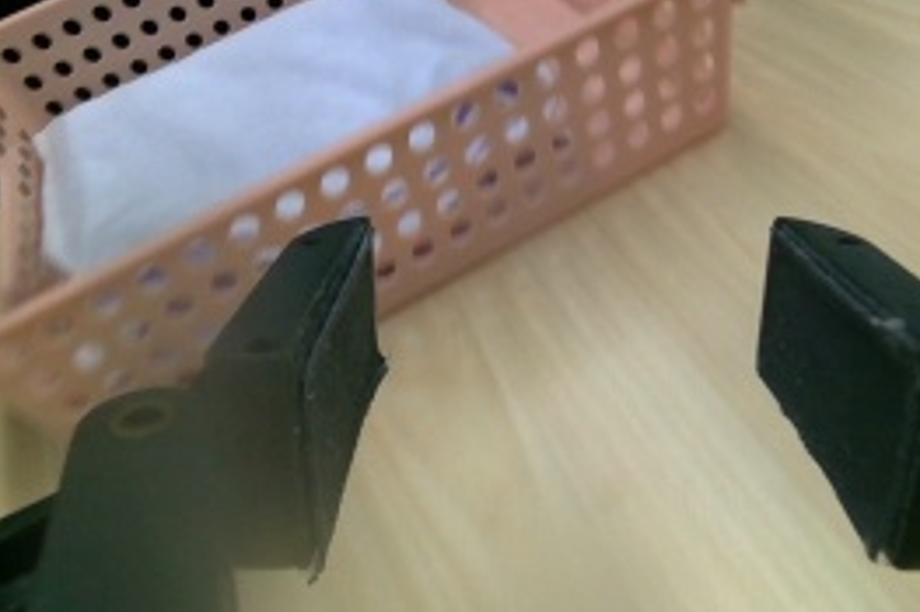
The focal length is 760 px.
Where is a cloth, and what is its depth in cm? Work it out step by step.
Pixel: (271, 85)
Edges: (42, 210), (450, 0)
Size in the image = √((450 - 42)² + (210 - 0)²) = 459 px
True size ≈ 20.8 cm
Depth = focal length × true size / size in the image = 760 × 20.8 / 459 = 34.4 cm
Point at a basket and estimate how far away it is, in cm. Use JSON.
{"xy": [603, 71], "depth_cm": 25.5}
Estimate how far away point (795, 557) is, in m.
0.193
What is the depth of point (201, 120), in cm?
33.9
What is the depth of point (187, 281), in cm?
22.8
